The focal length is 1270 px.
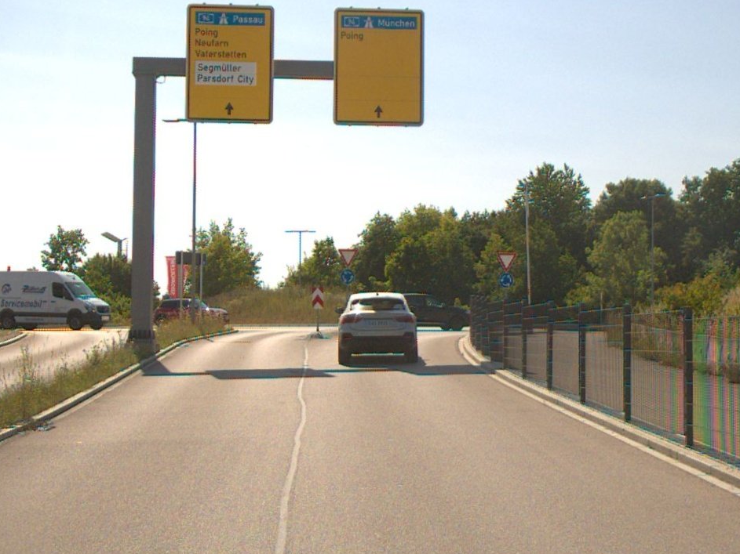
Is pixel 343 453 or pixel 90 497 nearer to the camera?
pixel 90 497

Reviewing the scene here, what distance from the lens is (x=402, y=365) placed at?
27833mm

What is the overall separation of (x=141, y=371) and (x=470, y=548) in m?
20.1

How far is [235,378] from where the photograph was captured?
2445 centimetres

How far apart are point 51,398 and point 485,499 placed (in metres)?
10.4

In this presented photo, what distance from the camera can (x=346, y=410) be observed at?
1766 cm

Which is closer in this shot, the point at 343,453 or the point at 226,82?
the point at 343,453

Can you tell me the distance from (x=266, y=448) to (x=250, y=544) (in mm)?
5308

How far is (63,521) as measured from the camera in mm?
8989

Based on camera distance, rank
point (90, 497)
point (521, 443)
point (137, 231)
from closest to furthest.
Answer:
point (90, 497) → point (521, 443) → point (137, 231)

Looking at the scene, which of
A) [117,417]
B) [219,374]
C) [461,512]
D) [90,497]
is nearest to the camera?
[461,512]

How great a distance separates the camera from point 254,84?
33.7 meters

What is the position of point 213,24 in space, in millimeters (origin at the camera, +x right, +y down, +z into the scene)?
(-4165, -6389, 33765)

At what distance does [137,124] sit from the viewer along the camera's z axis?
3368 centimetres

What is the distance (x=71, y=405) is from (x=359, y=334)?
33.7 ft

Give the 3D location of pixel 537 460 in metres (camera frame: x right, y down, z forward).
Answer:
(1.61, 1.69, 12.16)

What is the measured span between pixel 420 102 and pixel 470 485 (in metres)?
24.3

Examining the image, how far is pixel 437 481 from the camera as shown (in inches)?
428

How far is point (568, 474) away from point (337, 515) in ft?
9.41

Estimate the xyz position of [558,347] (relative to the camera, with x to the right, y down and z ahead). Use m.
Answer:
(2.94, 1.05, 19.81)

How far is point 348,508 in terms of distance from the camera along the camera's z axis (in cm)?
935

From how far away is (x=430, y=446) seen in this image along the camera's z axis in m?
13.3

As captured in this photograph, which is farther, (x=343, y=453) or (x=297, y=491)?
(x=343, y=453)
